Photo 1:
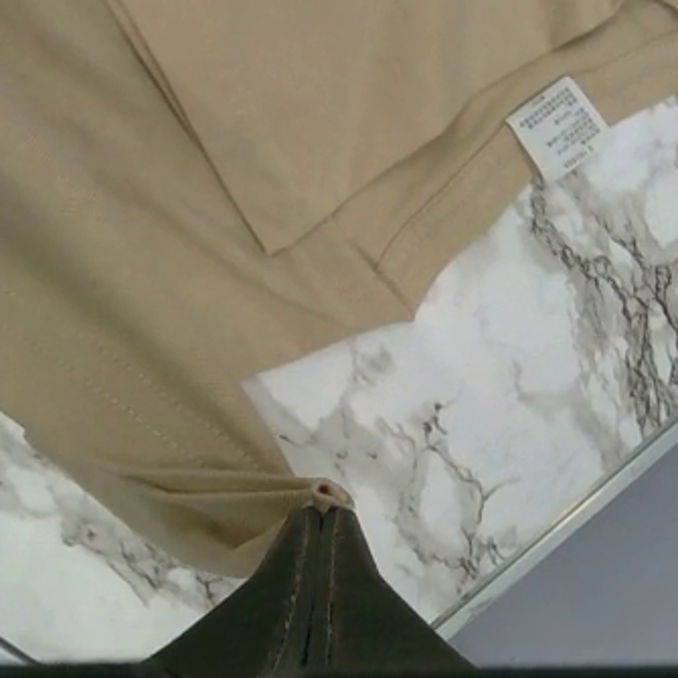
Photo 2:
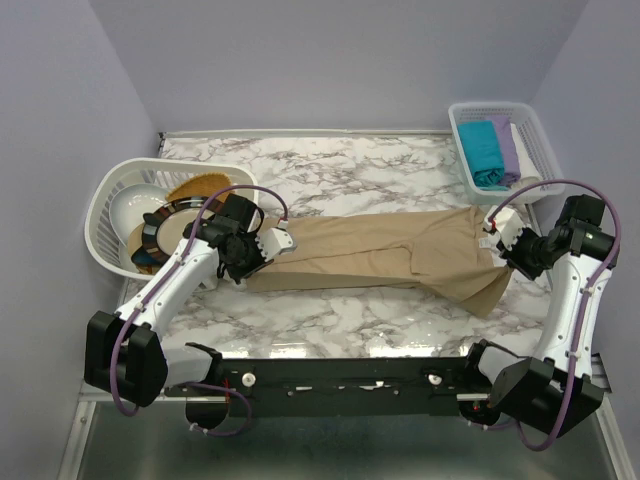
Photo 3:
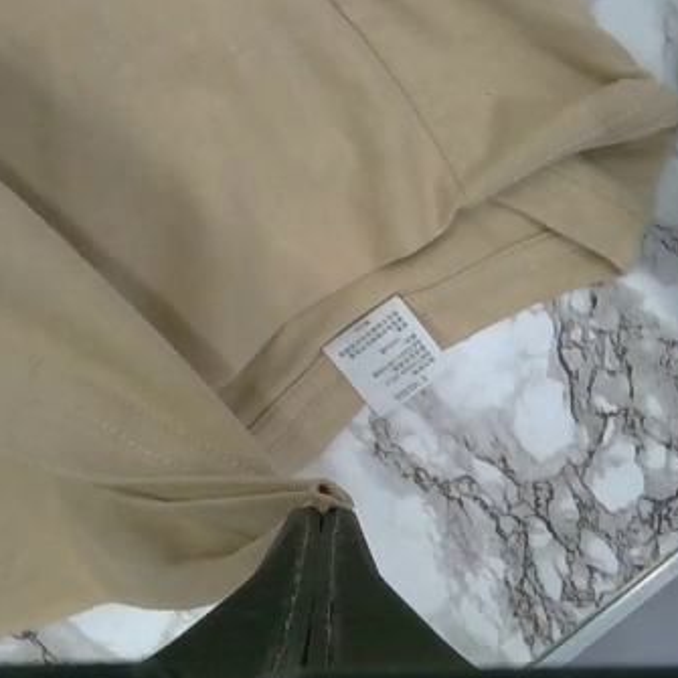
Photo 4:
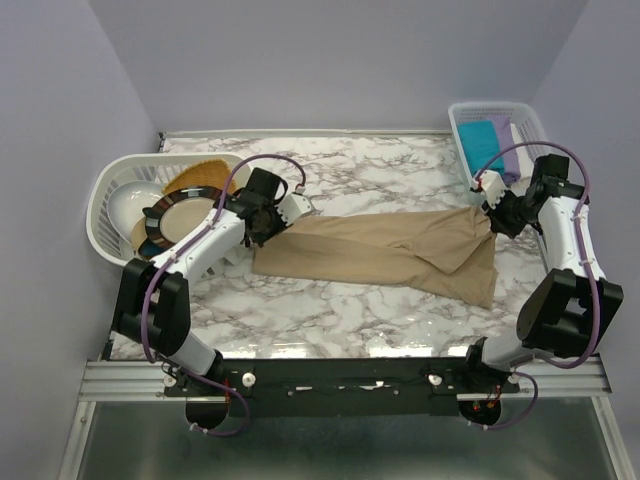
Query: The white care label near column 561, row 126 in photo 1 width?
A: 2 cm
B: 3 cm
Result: B
